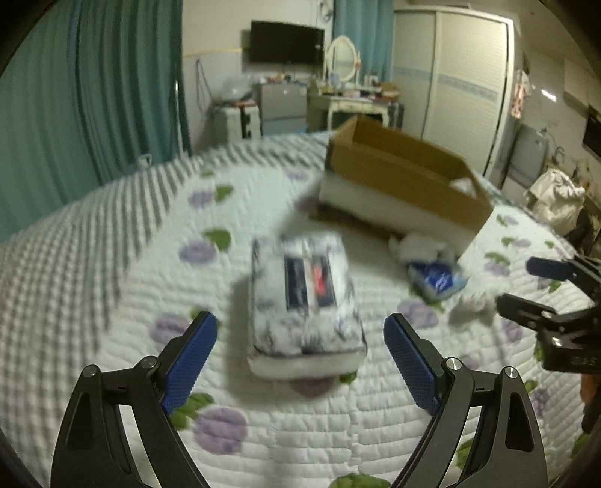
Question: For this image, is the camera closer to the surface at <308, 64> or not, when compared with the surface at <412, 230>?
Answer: No

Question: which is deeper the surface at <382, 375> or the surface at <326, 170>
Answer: The surface at <326, 170>, I'd say.

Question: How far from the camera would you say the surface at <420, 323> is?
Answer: Roughly 19.6 cm.

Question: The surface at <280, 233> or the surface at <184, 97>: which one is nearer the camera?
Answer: The surface at <280, 233>, it seems.

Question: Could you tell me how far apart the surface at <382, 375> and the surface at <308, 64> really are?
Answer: 235.1 cm or so.

